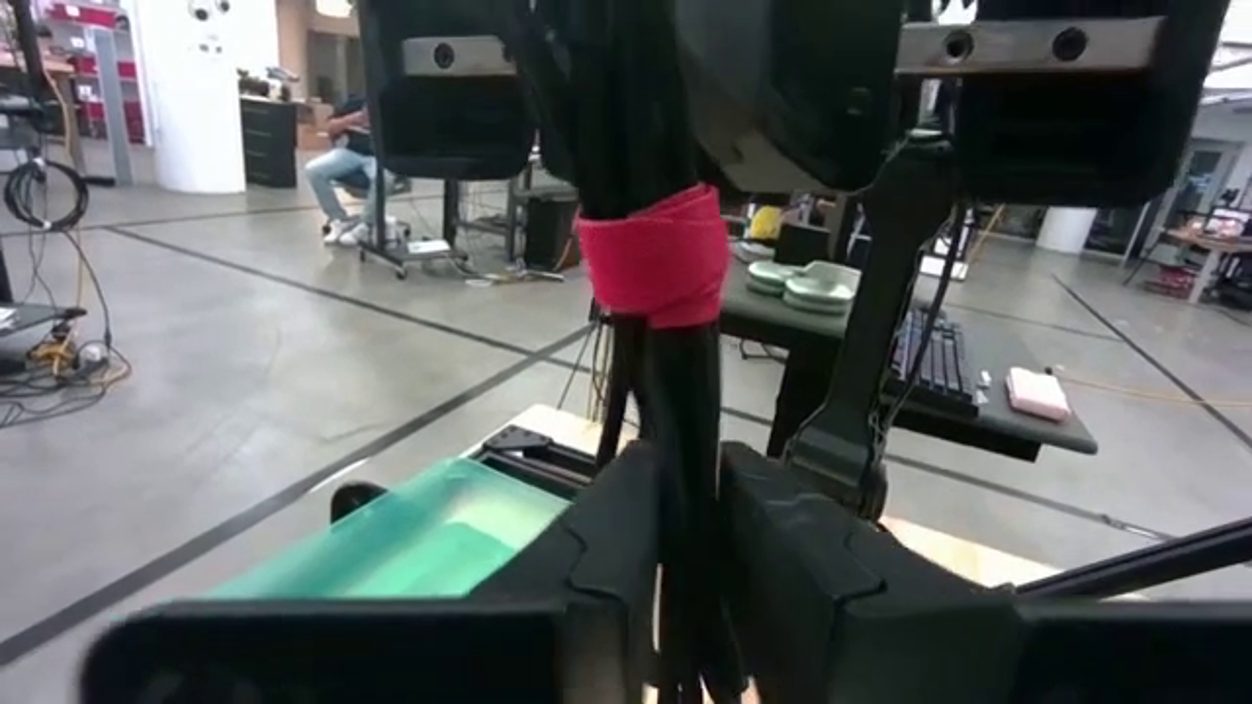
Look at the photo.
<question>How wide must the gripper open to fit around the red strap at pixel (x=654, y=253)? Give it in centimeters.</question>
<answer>About 2 centimeters.</answer>
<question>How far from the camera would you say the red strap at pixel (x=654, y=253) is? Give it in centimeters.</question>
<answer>About 9 centimeters.</answer>
